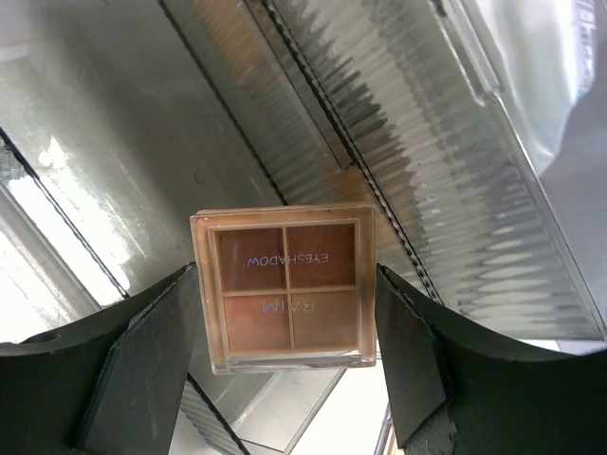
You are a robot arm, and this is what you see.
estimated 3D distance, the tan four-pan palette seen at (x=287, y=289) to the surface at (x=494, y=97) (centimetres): 9.3
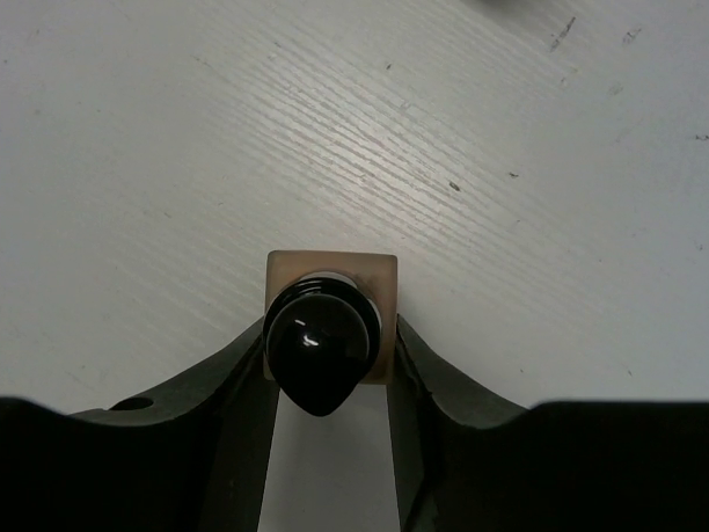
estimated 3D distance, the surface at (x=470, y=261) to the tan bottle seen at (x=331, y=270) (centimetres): 7.2
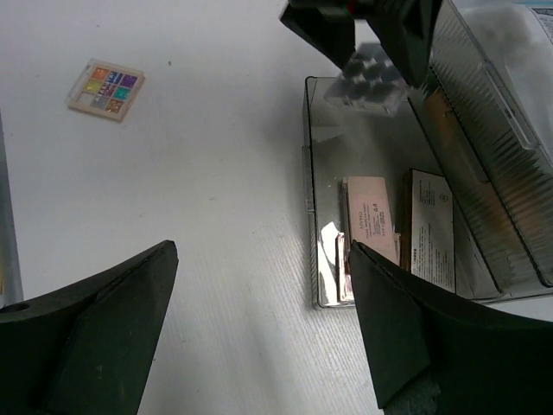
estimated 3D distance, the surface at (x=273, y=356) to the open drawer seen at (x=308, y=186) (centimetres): 17.7
